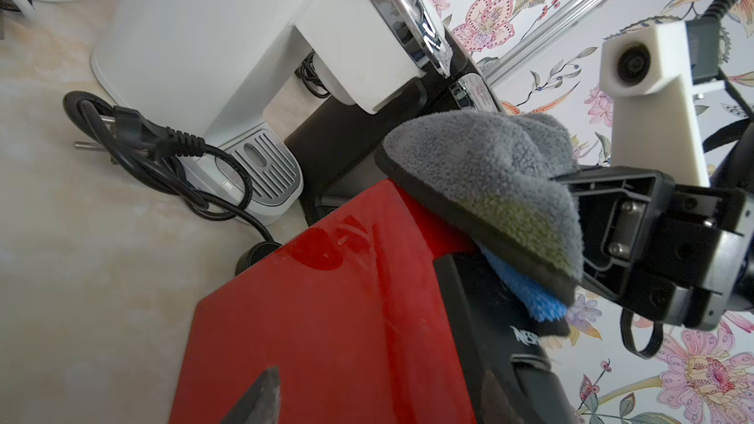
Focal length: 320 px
Q: For this frame, decide whether the end effector is aligned with the fluffy grey cloth at pixel (474,163) to within 3 centimeters. Return a boolean.
A: False
Q: After going 8 centimeters forward, am I still short of the white machine at pixel (234,2)? Return a boolean.
A: True
Q: Is the white machine at pixel (234,2) further left than the gripper is? Return a boolean.
A: True
Q: How much up-down offset separates the white machine at pixel (234,2) from the TCP's approach line in the tool frame, in centimeters? Digits only. Positive means up.
A: 10.7
Q: Distance the end effector must still advance to draw even with the fluffy grey cloth at pixel (474,163), in centimeters? Digits only.
A: 6.5
